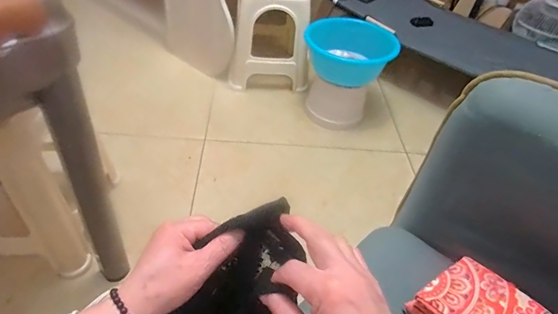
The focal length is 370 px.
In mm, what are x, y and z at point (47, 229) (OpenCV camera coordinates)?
(-592, 185, 921)

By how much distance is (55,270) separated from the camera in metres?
1.004

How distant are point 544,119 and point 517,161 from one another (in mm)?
67

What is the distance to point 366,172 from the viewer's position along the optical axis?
1356 mm

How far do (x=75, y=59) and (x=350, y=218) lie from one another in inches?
35.07

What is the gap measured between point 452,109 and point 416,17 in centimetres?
137.9

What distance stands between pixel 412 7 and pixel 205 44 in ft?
3.404

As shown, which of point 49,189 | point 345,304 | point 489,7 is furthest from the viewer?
point 489,7

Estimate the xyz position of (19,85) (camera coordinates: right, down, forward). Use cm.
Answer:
(-38.0, -10.4, 52.3)

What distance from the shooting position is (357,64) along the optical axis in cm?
136.9

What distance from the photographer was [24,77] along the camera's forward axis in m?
0.521

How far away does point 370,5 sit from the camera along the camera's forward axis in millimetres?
1744

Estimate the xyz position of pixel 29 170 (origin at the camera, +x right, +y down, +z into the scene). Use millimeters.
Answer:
(-577, 32, 830)

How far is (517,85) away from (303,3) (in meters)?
1.087

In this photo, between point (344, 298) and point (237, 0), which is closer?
point (344, 298)

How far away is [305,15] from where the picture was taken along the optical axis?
1.480m

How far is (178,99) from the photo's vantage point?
1.522 m

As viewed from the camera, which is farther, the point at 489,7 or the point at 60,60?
the point at 489,7

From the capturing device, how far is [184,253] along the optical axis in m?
0.325

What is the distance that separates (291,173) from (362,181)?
0.824 feet

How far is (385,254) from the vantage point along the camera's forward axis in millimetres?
730

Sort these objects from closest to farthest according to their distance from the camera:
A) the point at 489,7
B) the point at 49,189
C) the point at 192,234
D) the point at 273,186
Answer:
the point at 192,234 → the point at 49,189 → the point at 273,186 → the point at 489,7

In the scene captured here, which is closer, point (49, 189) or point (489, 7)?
point (49, 189)
